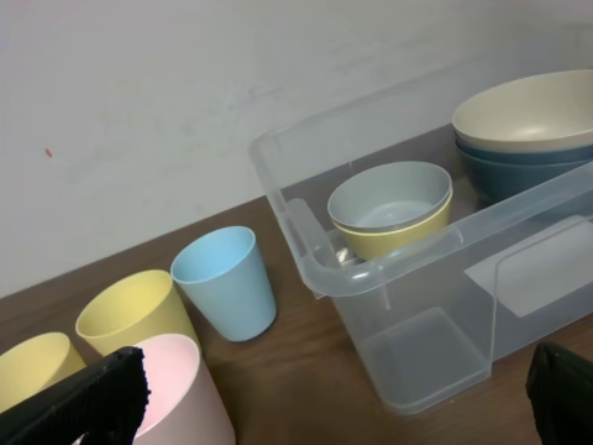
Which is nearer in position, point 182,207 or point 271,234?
point 271,234

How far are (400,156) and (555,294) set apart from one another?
24.6cm

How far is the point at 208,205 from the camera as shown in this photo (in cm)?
62.0

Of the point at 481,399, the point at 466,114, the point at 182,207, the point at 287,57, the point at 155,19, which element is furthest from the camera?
the point at 182,207

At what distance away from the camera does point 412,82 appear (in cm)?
42.0

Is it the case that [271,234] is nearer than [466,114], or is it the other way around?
[466,114]

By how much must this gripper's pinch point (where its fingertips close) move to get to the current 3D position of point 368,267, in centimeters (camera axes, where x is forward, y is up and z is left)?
(8.5, 1.4, -2.6)

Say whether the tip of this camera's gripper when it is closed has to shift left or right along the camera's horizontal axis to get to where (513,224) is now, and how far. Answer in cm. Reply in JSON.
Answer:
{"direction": "right", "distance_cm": 9.6}

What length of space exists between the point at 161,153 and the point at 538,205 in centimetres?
50.4

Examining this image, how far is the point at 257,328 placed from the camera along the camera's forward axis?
36.2 cm

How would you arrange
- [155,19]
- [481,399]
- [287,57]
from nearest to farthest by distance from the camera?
[481,399] < [155,19] < [287,57]

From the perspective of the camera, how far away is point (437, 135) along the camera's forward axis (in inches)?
17.50

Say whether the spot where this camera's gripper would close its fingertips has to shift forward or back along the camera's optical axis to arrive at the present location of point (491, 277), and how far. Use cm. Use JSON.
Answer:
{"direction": "forward", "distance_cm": 11.1}

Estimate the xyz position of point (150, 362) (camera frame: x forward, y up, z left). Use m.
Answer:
(0.277, -0.094, 0.098)

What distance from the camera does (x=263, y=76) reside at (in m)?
0.555

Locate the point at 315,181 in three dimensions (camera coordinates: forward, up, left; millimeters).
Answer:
(440, 45, -22)

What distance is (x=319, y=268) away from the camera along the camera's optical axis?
186 millimetres

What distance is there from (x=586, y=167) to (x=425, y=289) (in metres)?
0.100

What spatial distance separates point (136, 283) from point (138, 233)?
279 millimetres

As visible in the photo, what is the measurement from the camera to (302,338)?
0.349 meters

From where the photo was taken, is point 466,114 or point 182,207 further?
point 182,207

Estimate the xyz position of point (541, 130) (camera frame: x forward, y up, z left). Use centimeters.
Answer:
(41.9, 10.1, -27.0)

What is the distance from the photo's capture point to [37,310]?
1.803 feet

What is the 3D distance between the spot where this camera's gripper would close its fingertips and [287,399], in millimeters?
228

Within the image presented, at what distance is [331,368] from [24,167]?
19.34 inches

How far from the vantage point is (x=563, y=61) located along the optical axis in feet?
1.415

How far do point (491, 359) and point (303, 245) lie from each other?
14.9 cm
